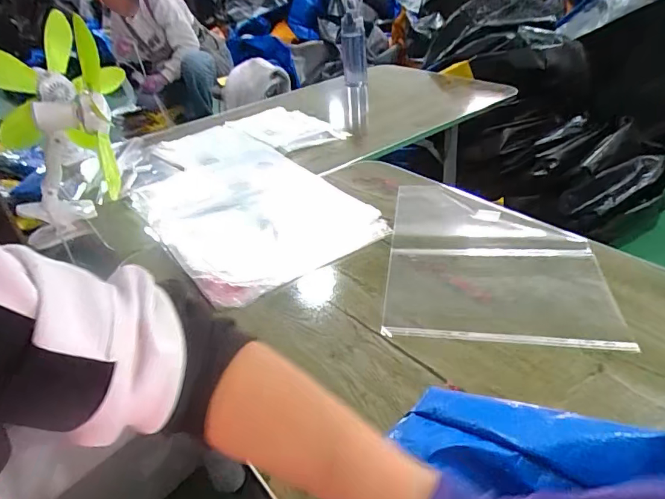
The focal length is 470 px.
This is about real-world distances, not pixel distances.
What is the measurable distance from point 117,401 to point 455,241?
1.910ft

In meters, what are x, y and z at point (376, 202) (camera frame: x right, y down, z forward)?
(0.082, -0.088, 0.878)

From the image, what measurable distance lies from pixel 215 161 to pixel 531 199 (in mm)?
967

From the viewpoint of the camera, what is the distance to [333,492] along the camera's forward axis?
0.290 metres

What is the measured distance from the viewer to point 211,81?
2018mm

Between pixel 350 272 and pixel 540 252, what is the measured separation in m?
0.290

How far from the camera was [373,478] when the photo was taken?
0.287 m

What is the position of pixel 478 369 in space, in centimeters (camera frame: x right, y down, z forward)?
(16.7, 13.7, 53.6)

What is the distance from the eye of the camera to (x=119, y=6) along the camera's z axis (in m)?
2.018

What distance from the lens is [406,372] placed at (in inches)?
21.23

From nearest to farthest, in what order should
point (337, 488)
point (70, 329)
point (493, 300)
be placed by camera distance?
1. point (70, 329)
2. point (337, 488)
3. point (493, 300)

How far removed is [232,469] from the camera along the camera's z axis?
0.896 metres

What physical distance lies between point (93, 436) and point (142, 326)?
73 mm

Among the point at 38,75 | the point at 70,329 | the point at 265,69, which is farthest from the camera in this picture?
the point at 265,69

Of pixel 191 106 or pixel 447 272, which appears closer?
pixel 447 272

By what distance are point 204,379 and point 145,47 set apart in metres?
2.186

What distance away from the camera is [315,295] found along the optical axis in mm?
663

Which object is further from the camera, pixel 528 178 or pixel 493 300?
pixel 528 178

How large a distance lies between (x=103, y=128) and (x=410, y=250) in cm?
60.6

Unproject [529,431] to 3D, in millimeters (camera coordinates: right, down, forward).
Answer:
(140, 129, 333)

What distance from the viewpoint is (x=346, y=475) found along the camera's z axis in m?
0.291

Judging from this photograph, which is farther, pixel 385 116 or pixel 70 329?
pixel 385 116

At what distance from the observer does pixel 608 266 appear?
67.3 cm
